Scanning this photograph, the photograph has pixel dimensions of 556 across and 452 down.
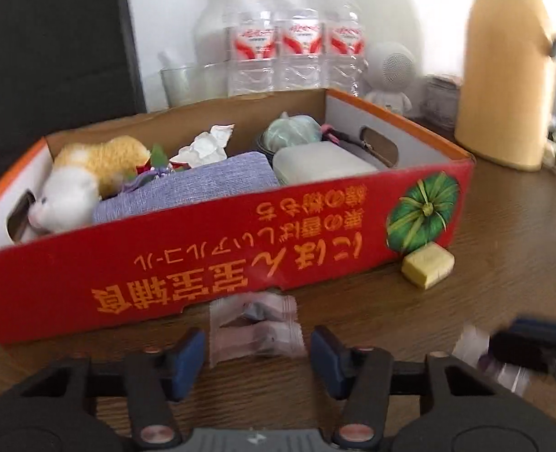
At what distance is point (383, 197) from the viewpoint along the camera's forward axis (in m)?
0.182

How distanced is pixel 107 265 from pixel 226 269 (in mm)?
61

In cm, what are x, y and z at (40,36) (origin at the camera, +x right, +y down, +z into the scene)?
(-24.2, -20.6, 25.0)

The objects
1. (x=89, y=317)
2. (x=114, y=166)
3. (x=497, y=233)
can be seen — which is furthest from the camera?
(x=114, y=166)

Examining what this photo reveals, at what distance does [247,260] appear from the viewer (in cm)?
17.6

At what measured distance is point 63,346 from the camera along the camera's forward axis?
16.2 cm

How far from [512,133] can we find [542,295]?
26.0cm

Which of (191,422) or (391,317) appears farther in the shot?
(391,317)

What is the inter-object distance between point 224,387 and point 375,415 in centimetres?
10.2

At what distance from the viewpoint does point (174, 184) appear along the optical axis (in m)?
0.240

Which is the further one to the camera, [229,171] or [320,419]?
[229,171]

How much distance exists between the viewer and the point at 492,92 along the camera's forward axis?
0.347 metres

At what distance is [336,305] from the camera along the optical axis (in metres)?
0.190

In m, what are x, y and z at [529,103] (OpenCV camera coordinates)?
(0.316, -0.159, 0.321)

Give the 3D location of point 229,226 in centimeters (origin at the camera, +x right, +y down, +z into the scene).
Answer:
(-2.3, 0.0, 16.0)

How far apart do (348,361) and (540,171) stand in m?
0.453

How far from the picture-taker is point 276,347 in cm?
16.3

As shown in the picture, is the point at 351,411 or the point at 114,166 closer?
the point at 351,411

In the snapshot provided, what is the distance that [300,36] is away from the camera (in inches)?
15.10

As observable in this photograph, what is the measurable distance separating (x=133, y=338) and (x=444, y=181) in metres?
0.204

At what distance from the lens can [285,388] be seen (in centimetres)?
14.6

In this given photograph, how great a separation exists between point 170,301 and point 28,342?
0.103 metres

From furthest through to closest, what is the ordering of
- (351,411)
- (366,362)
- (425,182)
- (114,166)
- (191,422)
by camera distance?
(114,166)
(425,182)
(191,422)
(366,362)
(351,411)
